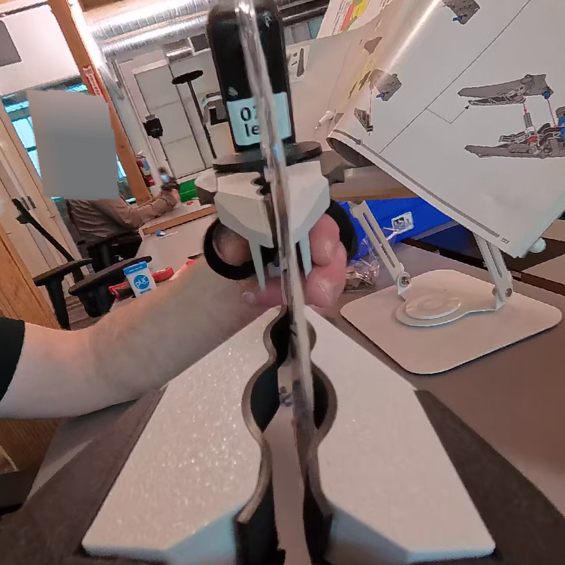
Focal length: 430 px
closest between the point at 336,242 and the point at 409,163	point at 336,242
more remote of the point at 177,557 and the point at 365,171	point at 365,171
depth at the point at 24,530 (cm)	6.1
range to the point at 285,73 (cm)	30.0
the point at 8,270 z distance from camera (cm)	88.2
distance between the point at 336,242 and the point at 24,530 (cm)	22.8
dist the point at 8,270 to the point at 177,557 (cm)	98.0
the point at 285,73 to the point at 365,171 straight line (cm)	14.9
